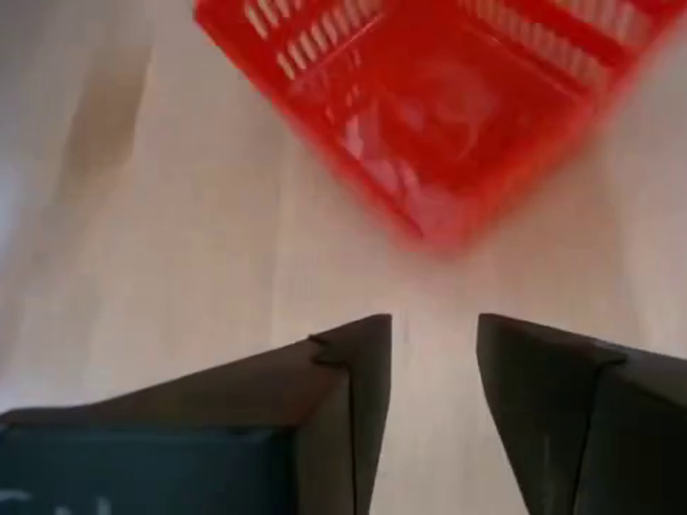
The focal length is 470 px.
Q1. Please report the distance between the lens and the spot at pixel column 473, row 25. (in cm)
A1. about 23.6 centimetres

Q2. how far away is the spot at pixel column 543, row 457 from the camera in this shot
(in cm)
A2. about 7.4 centimetres

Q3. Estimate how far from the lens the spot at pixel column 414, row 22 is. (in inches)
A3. about 9.8 inches

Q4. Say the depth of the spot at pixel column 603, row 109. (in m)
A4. about 0.192 metres

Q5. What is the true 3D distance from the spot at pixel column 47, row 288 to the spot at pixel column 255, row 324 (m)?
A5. about 0.131 metres

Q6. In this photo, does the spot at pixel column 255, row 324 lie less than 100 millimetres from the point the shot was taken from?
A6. no

